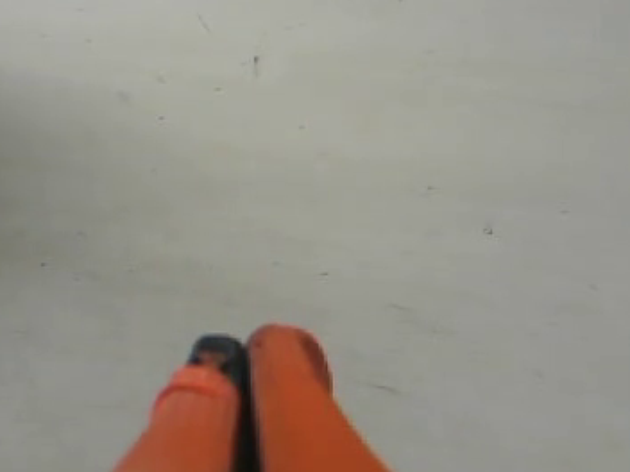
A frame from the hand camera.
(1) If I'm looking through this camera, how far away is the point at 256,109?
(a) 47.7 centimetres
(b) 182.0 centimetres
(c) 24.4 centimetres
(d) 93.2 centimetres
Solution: a
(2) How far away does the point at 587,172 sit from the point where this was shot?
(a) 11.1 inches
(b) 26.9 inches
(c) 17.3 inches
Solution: c
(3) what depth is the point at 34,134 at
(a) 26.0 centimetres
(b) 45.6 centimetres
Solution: b
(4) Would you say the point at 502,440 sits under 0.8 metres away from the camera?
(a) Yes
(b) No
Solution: a
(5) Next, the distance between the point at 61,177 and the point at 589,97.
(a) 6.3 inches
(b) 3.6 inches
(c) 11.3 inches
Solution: c
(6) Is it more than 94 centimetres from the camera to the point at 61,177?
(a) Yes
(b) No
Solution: b
